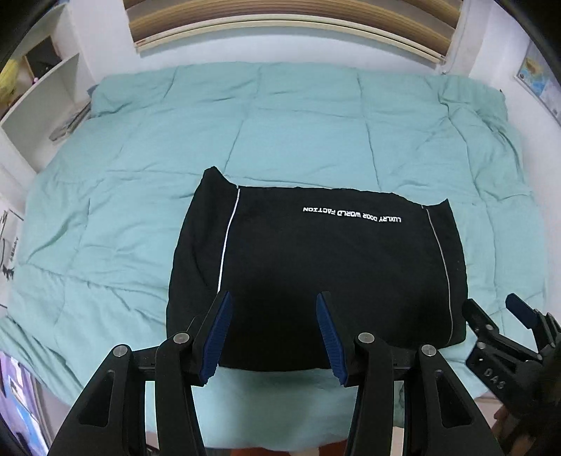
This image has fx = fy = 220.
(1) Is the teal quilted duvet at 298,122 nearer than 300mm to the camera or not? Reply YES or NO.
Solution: NO
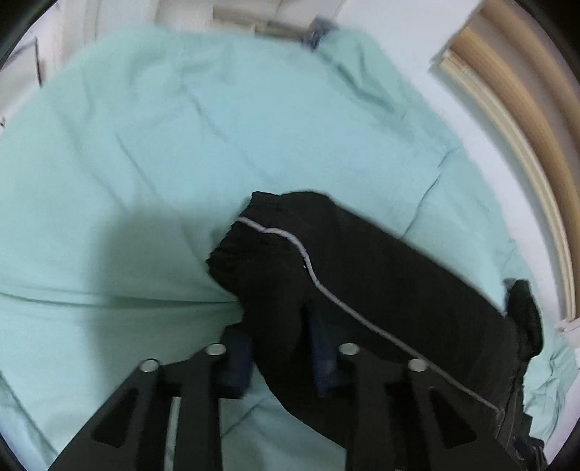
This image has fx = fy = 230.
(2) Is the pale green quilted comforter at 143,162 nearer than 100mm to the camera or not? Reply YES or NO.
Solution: NO
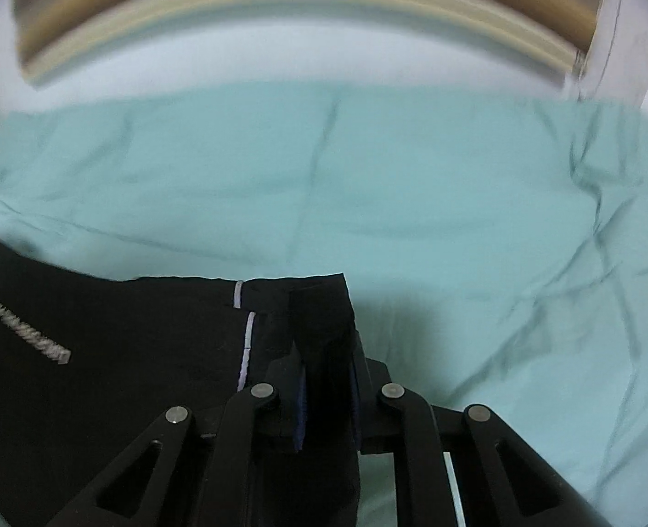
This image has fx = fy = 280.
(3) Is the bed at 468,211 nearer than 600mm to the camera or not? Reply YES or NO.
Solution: YES
